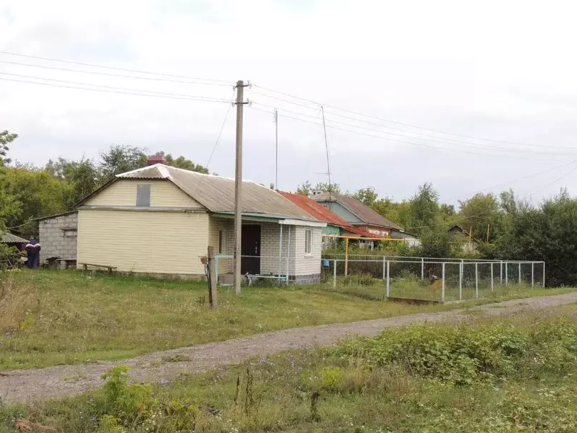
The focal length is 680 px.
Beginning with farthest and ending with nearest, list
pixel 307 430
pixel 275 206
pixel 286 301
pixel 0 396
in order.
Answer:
pixel 275 206
pixel 286 301
pixel 0 396
pixel 307 430

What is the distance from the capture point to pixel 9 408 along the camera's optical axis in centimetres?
752

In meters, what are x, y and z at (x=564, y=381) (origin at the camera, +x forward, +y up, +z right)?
(9.79, -2.41, 4.04)

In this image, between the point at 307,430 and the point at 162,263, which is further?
the point at 162,263

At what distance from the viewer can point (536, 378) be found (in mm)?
10158

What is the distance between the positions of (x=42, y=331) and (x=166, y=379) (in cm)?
523

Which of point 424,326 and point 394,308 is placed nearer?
point 424,326

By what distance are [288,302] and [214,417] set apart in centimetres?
1391

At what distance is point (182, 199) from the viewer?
26.7 meters

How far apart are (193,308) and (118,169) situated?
113 feet

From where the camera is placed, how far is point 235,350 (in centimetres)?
1288

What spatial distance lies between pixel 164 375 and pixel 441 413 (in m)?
4.31

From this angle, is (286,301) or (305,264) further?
(305,264)

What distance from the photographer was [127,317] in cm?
1579

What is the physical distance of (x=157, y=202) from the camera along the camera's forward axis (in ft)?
88.6

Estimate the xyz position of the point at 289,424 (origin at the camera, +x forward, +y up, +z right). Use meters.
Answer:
(7.37, -2.25, 0.01)

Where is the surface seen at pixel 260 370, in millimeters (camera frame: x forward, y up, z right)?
(10211, -2313, -420)

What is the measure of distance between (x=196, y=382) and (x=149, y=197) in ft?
60.7

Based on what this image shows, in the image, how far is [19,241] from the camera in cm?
3791

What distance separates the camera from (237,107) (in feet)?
69.3

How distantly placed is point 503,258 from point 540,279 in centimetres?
304

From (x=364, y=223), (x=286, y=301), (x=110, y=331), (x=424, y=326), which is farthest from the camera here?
(x=364, y=223)

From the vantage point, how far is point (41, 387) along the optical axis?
30.7ft
